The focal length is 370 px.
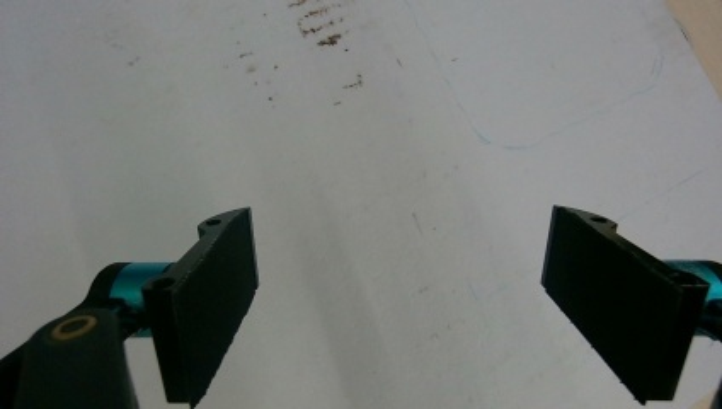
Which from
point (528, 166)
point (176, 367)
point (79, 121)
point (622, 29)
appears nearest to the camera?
point (176, 367)

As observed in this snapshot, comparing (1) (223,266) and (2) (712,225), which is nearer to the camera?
(1) (223,266)

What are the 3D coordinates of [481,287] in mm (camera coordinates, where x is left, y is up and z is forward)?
(-75, -52, 229)

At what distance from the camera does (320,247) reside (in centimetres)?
21.8

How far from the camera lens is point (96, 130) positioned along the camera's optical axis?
0.210 m

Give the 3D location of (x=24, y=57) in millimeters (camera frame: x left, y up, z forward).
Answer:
(192, 84, 211)

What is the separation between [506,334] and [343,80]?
18.9cm

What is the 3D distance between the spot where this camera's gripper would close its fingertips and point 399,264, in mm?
116

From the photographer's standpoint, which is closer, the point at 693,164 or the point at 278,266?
the point at 278,266

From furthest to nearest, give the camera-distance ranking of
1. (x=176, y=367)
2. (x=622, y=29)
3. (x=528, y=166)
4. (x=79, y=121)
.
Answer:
(x=622, y=29) > (x=528, y=166) > (x=79, y=121) > (x=176, y=367)

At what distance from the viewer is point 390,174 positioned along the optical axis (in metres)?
0.233

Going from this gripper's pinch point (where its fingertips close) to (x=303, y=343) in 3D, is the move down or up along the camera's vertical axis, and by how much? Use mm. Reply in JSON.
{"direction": "down", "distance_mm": 72}

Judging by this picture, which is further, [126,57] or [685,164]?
[685,164]

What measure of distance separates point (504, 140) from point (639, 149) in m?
0.107

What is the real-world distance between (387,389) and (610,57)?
0.286 meters

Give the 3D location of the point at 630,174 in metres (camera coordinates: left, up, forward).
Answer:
(-0.193, 0.021, 0.262)

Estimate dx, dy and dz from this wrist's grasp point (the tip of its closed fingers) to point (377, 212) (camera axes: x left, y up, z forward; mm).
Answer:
(-1, 2, 115)

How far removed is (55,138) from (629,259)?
0.265 m

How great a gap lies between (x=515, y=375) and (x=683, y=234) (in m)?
0.163

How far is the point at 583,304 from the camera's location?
0.088 meters

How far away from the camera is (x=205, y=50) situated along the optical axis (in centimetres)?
22.8

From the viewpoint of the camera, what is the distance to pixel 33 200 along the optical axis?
0.651 feet

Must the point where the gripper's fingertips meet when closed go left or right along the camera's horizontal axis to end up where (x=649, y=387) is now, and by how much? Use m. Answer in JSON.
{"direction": "right", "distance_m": 0.045}

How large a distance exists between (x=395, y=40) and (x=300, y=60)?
6.7cm

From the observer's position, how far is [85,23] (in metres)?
0.220

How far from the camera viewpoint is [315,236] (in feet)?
0.718

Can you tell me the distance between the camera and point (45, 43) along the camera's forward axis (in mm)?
214
